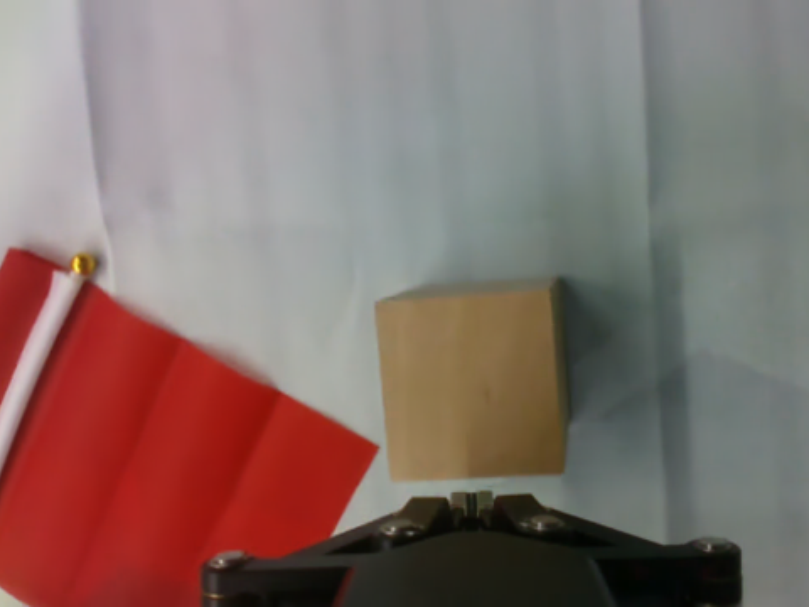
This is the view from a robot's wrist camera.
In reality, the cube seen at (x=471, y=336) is 0.060 metres wide.
